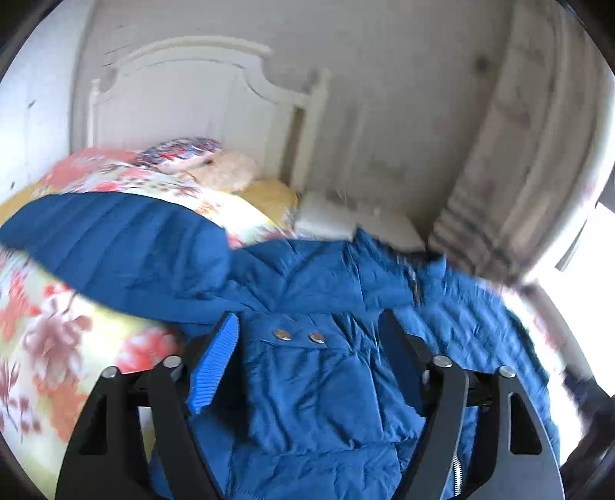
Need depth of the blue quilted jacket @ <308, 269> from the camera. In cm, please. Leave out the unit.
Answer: 30.0
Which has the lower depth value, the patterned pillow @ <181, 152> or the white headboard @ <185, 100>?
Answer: patterned pillow
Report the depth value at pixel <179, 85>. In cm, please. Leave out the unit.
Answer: 78.3
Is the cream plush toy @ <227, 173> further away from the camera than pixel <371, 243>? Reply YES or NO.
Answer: YES
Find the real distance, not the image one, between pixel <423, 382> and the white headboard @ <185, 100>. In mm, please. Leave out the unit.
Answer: 1248
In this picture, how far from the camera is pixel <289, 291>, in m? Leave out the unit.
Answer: 0.263
